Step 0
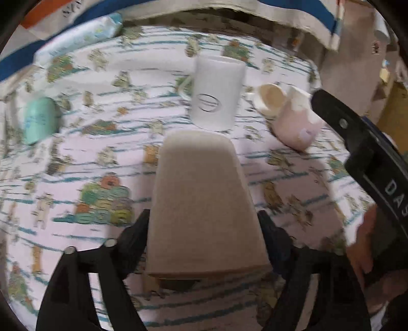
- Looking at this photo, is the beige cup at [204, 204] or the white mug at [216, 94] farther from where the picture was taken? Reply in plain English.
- Comparing the white mug at [216, 94] and the beige cup at [204, 204], the more distant object is the white mug.
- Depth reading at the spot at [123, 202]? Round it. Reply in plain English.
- The depth of the spot at [123, 202] is 14 centimeters.
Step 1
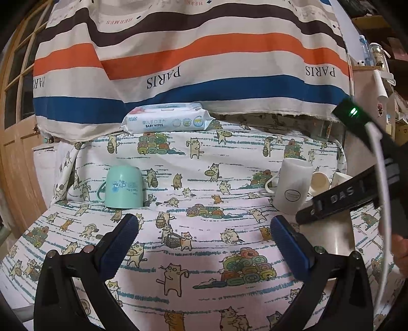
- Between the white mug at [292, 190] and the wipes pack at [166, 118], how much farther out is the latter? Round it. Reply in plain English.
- Behind the white mug at [292, 190], at a greater camera distance, sits the wipes pack at [166, 118], by 4 centimeters.
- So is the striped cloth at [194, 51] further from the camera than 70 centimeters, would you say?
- no
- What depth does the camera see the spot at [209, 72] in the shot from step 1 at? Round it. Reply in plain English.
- From the look of it, the spot at [209, 72] in the shot from step 1 is 37 centimeters from the camera.
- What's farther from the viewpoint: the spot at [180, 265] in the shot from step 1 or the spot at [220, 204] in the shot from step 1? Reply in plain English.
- Comparing how far the spot at [180, 265] in the shot from step 1 and the spot at [220, 204] in the shot from step 1 are from the camera, the farther is the spot at [220, 204] in the shot from step 1.
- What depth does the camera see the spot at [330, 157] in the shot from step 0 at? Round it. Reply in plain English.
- The distance from the camera to the spot at [330, 157] in the shot from step 0 is 25 centimeters.
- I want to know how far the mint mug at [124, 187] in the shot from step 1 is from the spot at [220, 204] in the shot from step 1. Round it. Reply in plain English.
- As the crow flies, the mint mug at [124, 187] in the shot from step 1 to the spot at [220, 204] in the shot from step 1 is 21 centimeters.
